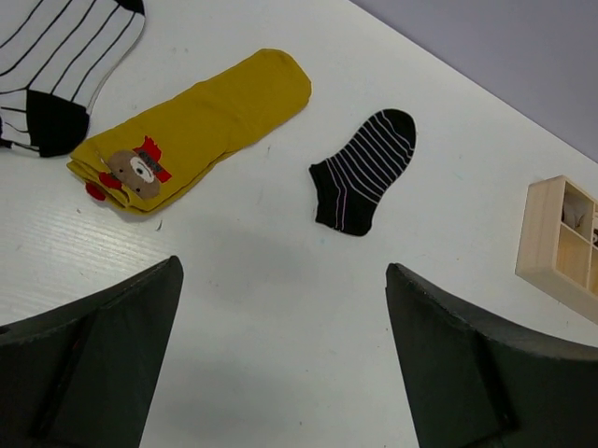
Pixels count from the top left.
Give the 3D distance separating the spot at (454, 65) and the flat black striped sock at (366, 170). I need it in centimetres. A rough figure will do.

approximately 26 centimetres

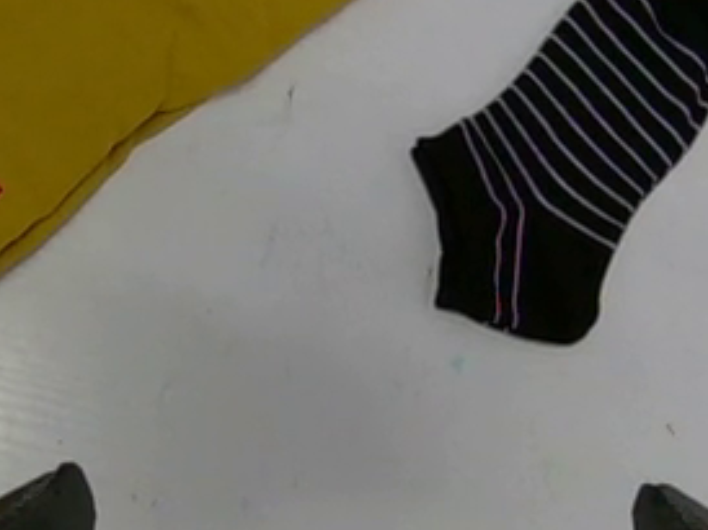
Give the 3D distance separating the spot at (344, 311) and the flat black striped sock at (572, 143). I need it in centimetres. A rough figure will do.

approximately 13 centimetres

